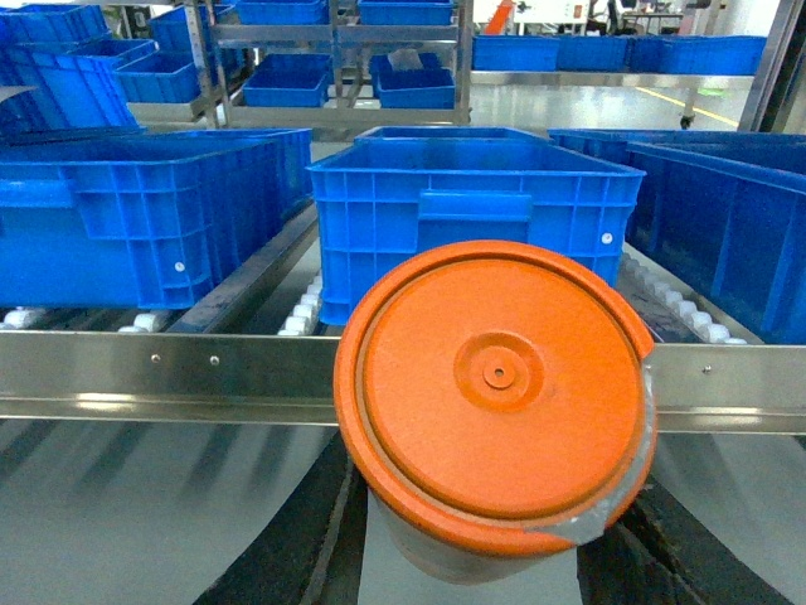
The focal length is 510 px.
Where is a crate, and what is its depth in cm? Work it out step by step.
Location: (401, 198)
Endpoints: (320, 234), (631, 210)
Size in pixels = √((631 - 320)² + (234 - 210)²) = 312 px
Actual size ≈ 30.3 cm
Distance = focal length × actual size / size in pixels = 510 × 30.3 / 312 = 49.5 cm
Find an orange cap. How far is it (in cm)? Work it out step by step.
Location: (491, 410)
Endpoints: (350, 322), (631, 462)
Size in pixels = √((631 - 350)² + (462 - 322)²) = 314 px
Actual size ≈ 4.1 cm
Distance = focal length × actual size / size in pixels = 510 × 4.1 / 314 = 6.7 cm
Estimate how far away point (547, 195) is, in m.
0.47
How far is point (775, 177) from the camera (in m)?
0.49
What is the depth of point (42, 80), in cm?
100.6
